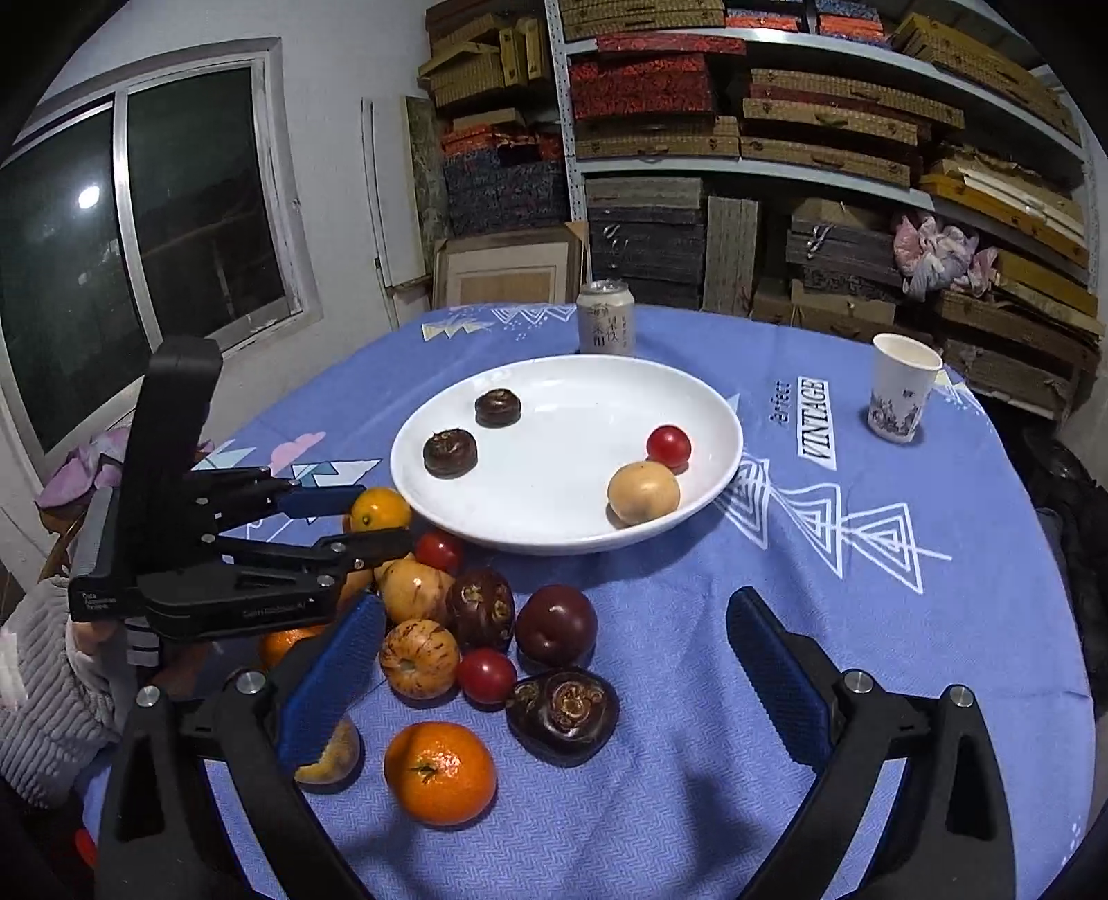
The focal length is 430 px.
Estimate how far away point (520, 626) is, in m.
0.19
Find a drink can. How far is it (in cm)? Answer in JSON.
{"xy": [606, 325], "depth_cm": 44.1}
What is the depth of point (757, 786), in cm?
12.9
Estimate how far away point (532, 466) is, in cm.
32.1
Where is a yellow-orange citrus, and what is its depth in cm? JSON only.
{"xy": [379, 511], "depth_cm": 22.4}
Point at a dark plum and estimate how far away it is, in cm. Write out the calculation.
Pixel: (555, 625)
Endpoints: (515, 631), (598, 623)
Apparent span = sqrt((598 - 515)^2 + (631 - 623)^2) = 83 px
Actual span ≈ 3.8 cm
Depth = focal length * actual span / apparent span = 430 * 3.8 / 83 = 19.7 cm
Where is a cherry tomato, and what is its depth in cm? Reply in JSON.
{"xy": [486, 676], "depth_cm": 17.4}
